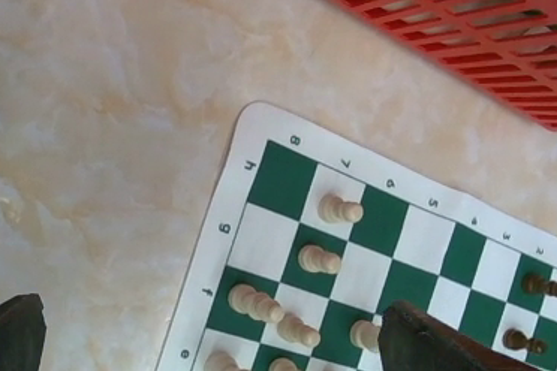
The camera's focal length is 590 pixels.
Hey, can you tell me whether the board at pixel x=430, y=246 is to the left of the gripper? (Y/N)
N
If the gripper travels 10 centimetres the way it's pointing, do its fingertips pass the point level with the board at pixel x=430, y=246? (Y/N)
N
